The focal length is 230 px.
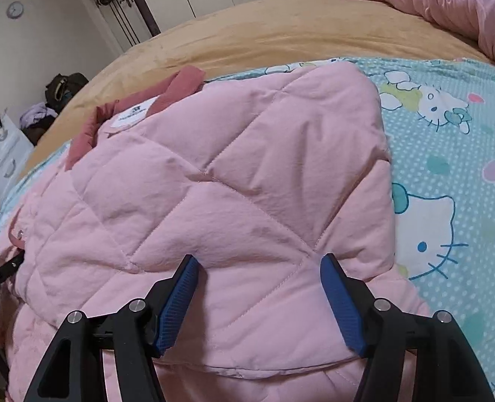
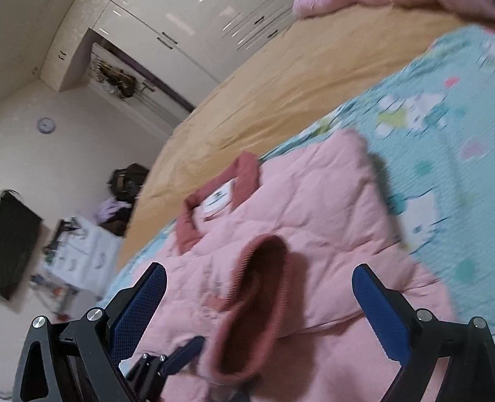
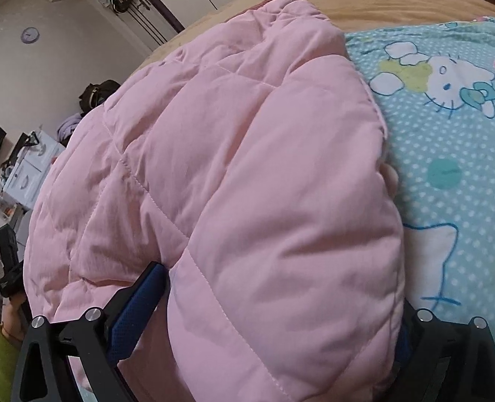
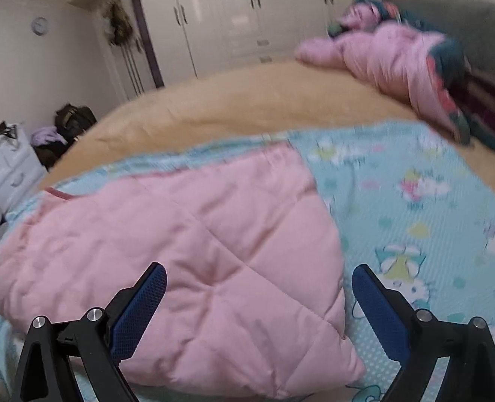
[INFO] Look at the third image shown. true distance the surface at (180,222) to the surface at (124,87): 12 centimetres
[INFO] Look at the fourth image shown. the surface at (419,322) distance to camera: 5 centimetres
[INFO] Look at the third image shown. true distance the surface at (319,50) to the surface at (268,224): 8 centimetres
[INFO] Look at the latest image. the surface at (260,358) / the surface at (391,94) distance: 87 centimetres
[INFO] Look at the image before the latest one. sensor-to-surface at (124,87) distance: 14 centimetres
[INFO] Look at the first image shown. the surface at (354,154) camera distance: 10 centimetres
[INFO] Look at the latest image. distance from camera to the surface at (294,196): 21 centimetres
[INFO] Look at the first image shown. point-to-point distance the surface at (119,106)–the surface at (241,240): 34 centimetres
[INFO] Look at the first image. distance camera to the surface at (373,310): 6 centimetres
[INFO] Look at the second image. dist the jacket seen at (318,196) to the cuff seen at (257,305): 12 centimetres
